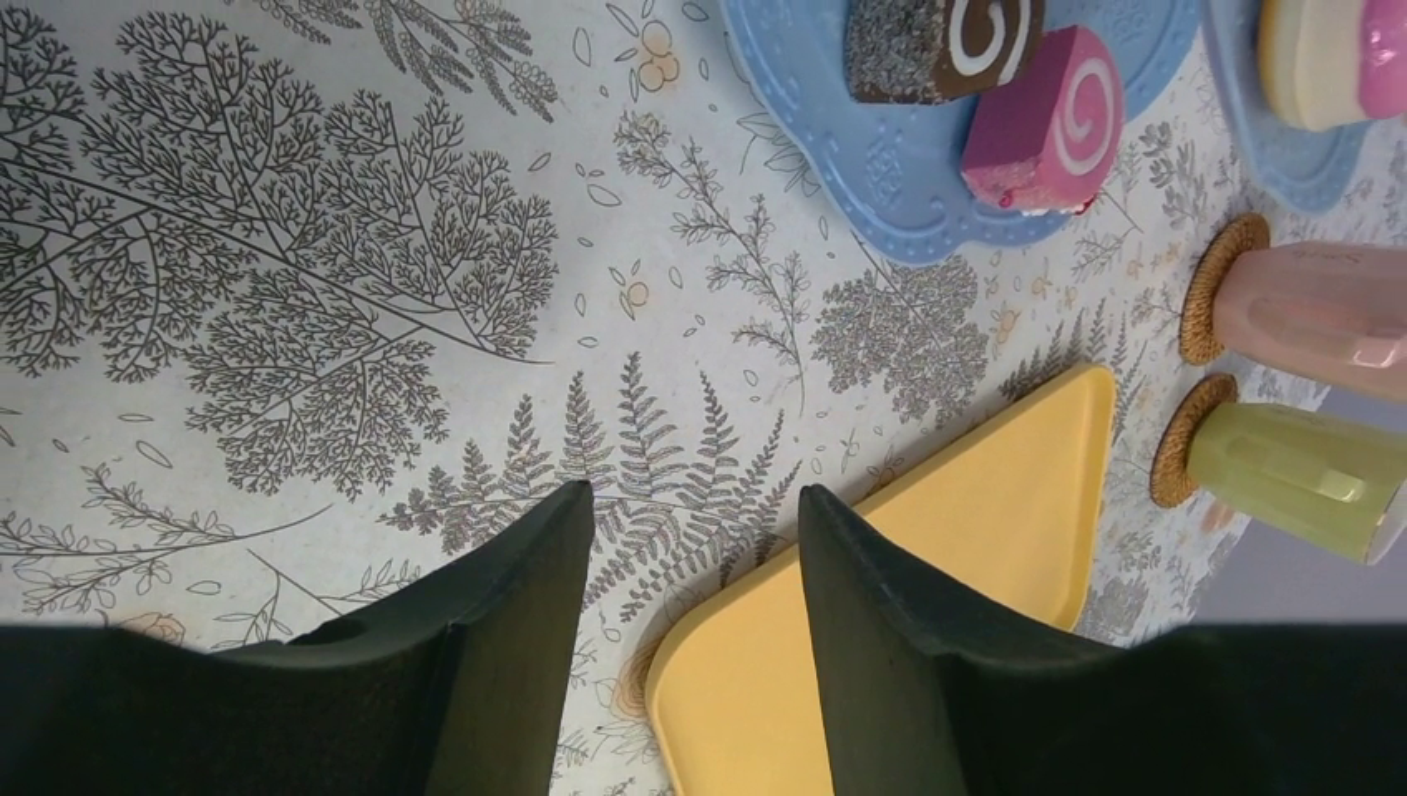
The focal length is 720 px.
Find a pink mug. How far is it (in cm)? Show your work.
Position in the image: (1311, 314)
Opposite edges: (1308, 379), (1315, 242)
Apparent size = sqrt((1315 - 1308)^2 + (379 - 242)^2) = 137 px
True size: about 7.9 cm
Distance from the camera = focal length * true size / apparent size = 720 * 7.9 / 137 = 41.5 cm
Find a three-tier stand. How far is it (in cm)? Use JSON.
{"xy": [863, 183], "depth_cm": 24.0}
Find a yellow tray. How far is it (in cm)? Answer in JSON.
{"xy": [978, 531], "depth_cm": 38.7}
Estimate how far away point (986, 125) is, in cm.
25.9
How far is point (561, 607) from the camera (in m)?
0.115
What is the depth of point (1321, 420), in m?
0.455
